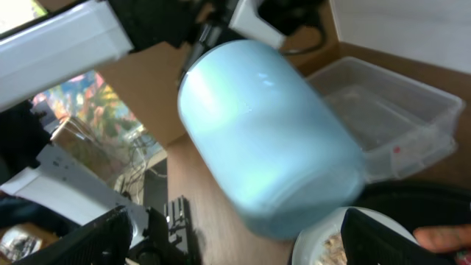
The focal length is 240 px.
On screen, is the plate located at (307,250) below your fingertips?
yep
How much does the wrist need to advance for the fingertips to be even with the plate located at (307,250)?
216 millimeters
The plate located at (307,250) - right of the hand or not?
yep
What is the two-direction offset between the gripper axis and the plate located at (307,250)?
127 millimeters to the right, 285 millimeters down
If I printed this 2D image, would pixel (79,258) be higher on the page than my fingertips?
nope
